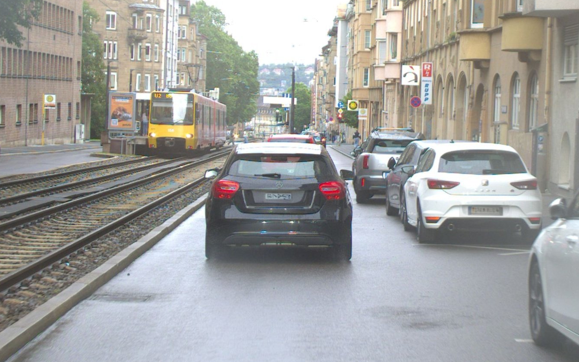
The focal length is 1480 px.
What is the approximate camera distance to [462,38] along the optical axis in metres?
60.7

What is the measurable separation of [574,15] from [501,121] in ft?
44.1

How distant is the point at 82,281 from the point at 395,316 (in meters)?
3.62

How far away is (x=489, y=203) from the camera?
2040 centimetres

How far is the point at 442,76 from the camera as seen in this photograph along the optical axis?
6681 centimetres

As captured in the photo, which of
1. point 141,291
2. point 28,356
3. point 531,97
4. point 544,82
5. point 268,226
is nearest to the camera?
point 28,356

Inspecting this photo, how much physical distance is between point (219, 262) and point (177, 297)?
3.28 m

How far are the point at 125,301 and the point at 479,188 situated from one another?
8140 mm

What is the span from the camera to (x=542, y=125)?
41108 millimetres

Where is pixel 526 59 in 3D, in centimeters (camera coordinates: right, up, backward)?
(706, 361, -4405)

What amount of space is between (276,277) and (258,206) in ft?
2.87

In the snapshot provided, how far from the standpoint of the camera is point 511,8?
47978 mm

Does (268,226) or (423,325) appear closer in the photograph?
(423,325)

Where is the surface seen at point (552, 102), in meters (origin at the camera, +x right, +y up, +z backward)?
(7.18, 2.13, -40.37)

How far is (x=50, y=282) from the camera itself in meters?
15.2

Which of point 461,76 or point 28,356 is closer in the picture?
point 28,356

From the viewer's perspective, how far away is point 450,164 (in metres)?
20.9

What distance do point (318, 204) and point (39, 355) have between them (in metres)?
7.06

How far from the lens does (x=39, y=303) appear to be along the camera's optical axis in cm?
1358

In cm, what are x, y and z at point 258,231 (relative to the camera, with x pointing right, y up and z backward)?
(-35, -57, -1690)

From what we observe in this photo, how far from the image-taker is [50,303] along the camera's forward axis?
43.1 ft

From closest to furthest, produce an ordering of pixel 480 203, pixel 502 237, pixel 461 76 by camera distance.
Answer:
pixel 480 203, pixel 502 237, pixel 461 76

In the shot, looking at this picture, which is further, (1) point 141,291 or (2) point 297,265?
(2) point 297,265
